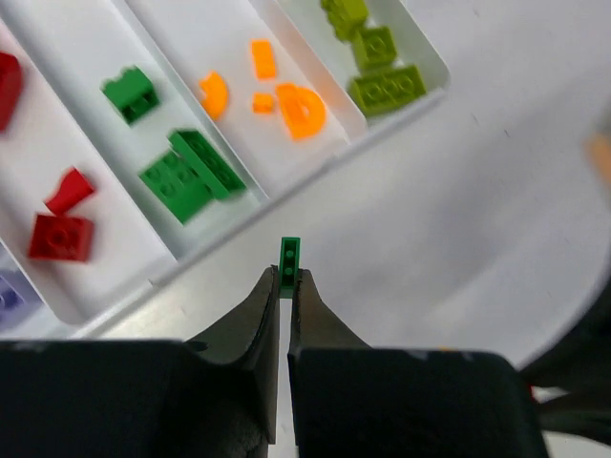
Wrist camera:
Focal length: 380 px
* **camera depth of the spot at <213, 238>:** 11.2 in
* **camera proximity the spot at <480, 92> vs the spot at <349, 127>:** The spot at <349, 127>
* **farther of the spot at <349, 401> and the spot at <517, 263>:** The spot at <517, 263>
* **the spot at <328, 102> camera distance:** 12.9 in
* **distance from camera to the spot at <211, 154>:** 11.8 in
